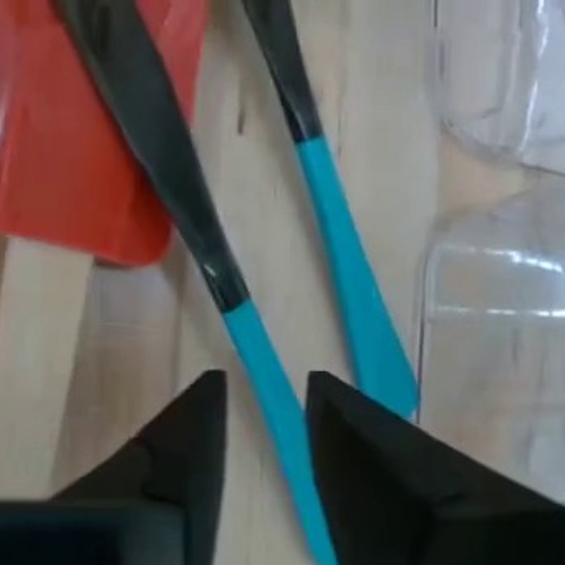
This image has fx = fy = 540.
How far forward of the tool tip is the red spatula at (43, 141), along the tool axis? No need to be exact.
For the fingertips to be even with the red spatula at (43, 141), the arm must advance 0.04 meters.
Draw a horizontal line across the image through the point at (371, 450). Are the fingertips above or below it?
In the image, the fingertips are above the point at (371, 450).
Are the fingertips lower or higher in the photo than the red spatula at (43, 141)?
In the photo, the fingertips appear lower than the red spatula at (43, 141).
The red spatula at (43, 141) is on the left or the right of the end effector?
To center on the red spatula at (43, 141), the arm must translate left.
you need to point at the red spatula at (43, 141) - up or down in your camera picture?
Seen from the hand camera, aiming at the red spatula at (43, 141) calls for a shift up.
